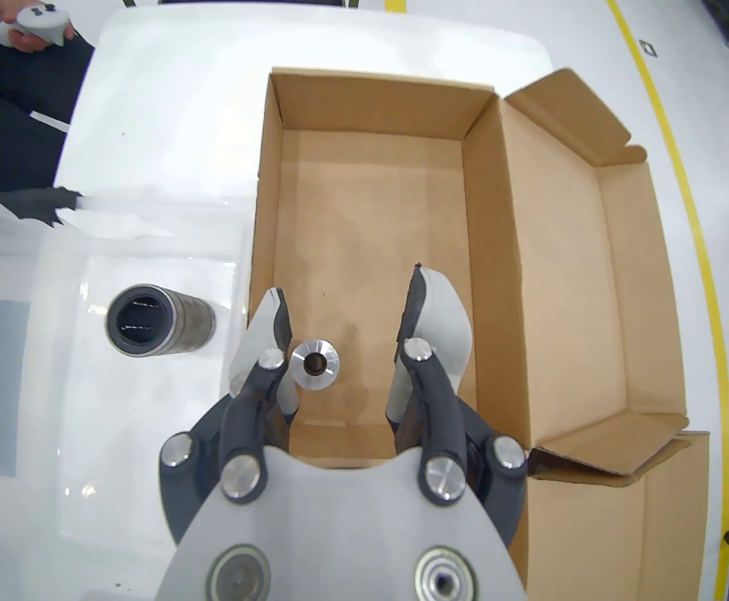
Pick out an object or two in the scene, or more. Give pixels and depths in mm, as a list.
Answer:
- dark cylindrical steel bearing (160, 325): 198 mm
- brown cardboard box (368, 200): 283 mm
- small silver metal bushing (314, 365): 209 mm

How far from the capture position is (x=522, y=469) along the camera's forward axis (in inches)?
2.57

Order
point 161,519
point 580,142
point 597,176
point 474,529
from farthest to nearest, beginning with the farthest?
point 597,176
point 580,142
point 161,519
point 474,529

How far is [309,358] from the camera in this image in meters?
0.21

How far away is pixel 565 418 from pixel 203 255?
1.154 feet

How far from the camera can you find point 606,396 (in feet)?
0.86

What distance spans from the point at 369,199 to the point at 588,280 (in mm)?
239

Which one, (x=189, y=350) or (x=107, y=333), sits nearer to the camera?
(x=107, y=333)

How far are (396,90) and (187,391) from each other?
0.34 metres

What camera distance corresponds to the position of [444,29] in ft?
1.09

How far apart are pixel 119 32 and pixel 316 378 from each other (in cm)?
47.5

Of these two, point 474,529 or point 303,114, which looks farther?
point 303,114

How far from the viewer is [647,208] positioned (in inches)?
11.80

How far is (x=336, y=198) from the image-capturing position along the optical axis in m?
0.28

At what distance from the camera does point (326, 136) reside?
0.955 feet

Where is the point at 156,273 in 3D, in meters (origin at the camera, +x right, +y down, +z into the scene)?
(-0.194, -0.015, 0.257)

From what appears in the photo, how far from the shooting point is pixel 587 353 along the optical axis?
246 mm

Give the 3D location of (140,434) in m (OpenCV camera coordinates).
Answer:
(-0.195, 0.131, 0.233)
